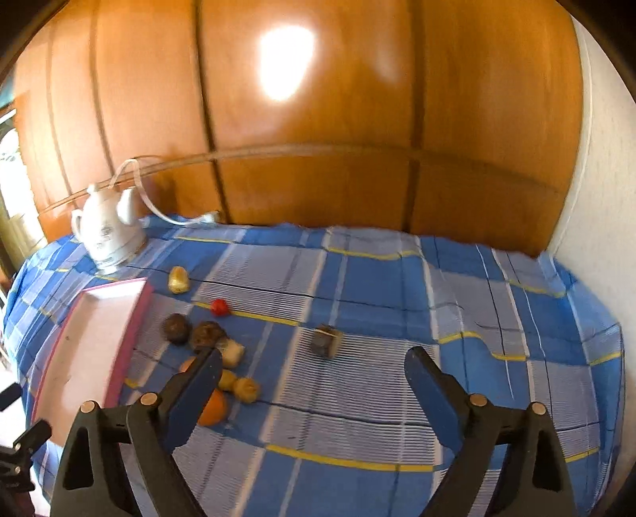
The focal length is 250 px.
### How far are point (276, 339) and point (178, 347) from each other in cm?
roughly 13.5 cm

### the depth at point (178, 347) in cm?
Estimated at 27.8 cm.

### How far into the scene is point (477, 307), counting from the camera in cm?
30.4 cm.

